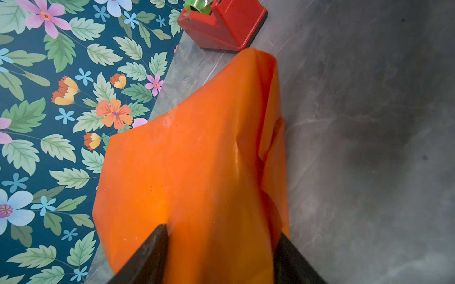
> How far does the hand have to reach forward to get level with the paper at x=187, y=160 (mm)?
Estimated 27 mm.
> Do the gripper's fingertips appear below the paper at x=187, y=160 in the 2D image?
Yes.
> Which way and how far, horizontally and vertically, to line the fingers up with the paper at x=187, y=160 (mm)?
19 mm to the left and 32 mm up, then it's aligned.
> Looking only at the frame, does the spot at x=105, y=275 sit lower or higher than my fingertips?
The spot at x=105, y=275 is lower in the frame.
